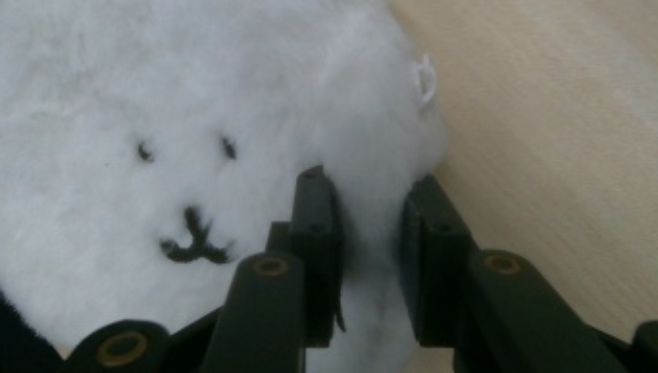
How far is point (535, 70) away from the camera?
10.3 cm

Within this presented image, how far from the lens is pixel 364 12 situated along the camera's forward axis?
0.093m

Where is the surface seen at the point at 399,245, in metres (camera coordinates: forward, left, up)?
(0.092, -0.015, -0.013)

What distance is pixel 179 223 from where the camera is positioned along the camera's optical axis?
0.123m

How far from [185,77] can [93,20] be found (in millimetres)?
32

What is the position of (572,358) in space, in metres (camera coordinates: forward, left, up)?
(0.051, -0.029, -0.021)

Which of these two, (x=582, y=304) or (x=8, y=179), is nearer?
(x=582, y=304)

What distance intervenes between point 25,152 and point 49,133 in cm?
1.0

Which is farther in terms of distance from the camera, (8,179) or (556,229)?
(8,179)

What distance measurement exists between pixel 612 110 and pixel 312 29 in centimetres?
7.4

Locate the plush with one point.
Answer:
(156, 104)

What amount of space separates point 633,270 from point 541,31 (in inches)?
2.48

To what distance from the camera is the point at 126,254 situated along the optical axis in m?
0.130

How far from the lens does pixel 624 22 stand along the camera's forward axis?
9.7cm

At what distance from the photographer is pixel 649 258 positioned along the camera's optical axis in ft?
0.336

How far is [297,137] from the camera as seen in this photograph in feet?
0.333

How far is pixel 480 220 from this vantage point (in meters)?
0.112
